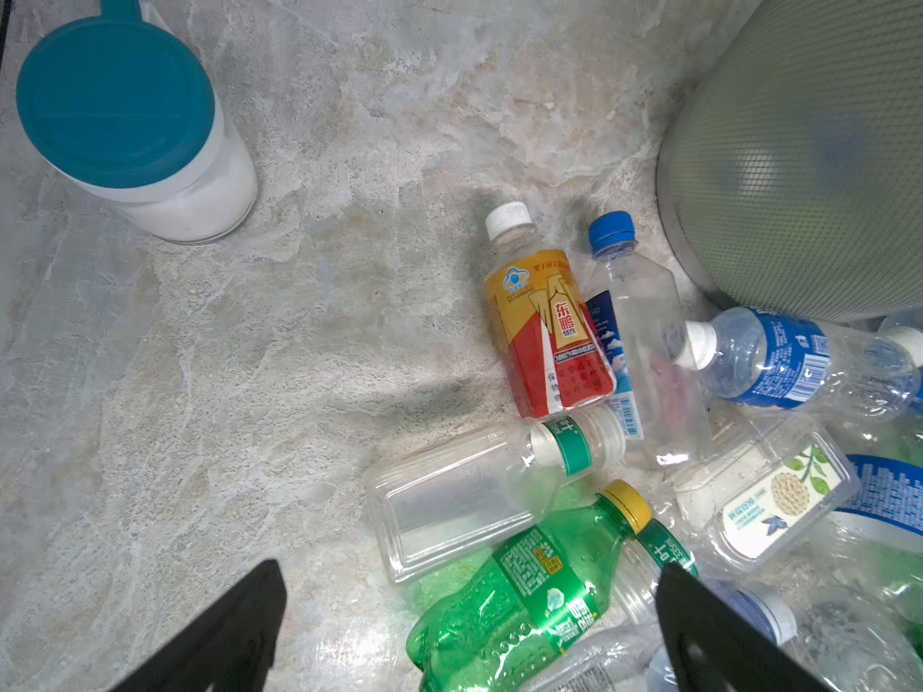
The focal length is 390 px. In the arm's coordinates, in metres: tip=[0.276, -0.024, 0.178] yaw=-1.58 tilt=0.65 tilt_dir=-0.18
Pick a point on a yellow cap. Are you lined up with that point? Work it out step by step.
Yellow cap: pixel (618, 491)
Going straight down, the gripper lands at: (439, 499)
Gap right in the image ≈ 0.114 m
Gap up in the image ≈ -0.003 m
Image right, in the arm's axes = (cos(yaw), sin(yaw)) = (cos(-1.58), sin(-1.58)) = (-0.009, -1.000)
Image up, in the arm's axes = (-sin(yaw), cos(yaw)) = (1.000, -0.009)
Move = gap right × image right + gap up × image up = 0.114 × (-0.009, -1.000) + (-0.003) × (1.000, -0.009) = (-0.004, -0.114) m
Target = tip + move = (0.276, -0.024) + (-0.004, -0.114) = (0.272, -0.138) m
Distance to move = √((-0.004)² + (-0.114)²) = 0.114 m
Lined up (within 0.02 m)? 0.114 ≥ 0.02, so no
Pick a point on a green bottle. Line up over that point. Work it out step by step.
Green bottle: pixel (498, 630)
Going straight down, the gripper lands at: (439, 499)
Gap right in the image ≈ 0.033 m
Gap up in the image ≈ -0.065 m
Image right, in the arm's axes = (cos(yaw), sin(yaw)) = (cos(-1.58), sin(-1.58)) = (-0.009, -1.000)
Image up, in the arm's axes = (-sin(yaw), cos(yaw)) = (1.000, -0.009)
Move = gap right × image right + gap up × image up = 0.033 × (-0.009, -1.000) + (-0.065) × (1.000, -0.009) = (-0.065, -0.032) m
Target = tip + move = (0.276, -0.024) + (-0.065, -0.032) = (0.211, -0.056) m
Distance to move = √((-0.065)² + (-0.032)²) = 0.072 m
Lined up before the move (within 0.02 m)? 0.072 ≥ 0.02, so no
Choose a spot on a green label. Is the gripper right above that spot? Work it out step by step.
Green label: pixel (556, 597)
Going straight down, the gripper lands at: (439, 499)
Gap right in the image ≈ 0.062 m
Gap up in the image ≈ -0.049 m
Image right, in the arm's axes = (cos(yaw), sin(yaw)) = (cos(-1.58), sin(-1.58)) = (-0.009, -1.000)
Image up, in the arm's axes = (-sin(yaw), cos(yaw)) = (1.000, -0.009)
Move = gap right × image right + gap up × image up = 0.062 × (-0.009, -1.000) + (-0.049) × (1.000, -0.009) = (-0.050, -0.062) m
Target = tip + move = (0.276, -0.024) + (-0.050, -0.062) = (0.226, -0.086) m
Distance to move = √((-0.050)² + (-0.062)²) = 0.080 m
Lined up (within 0.02 m)? 0.080 ≥ 0.02, so no
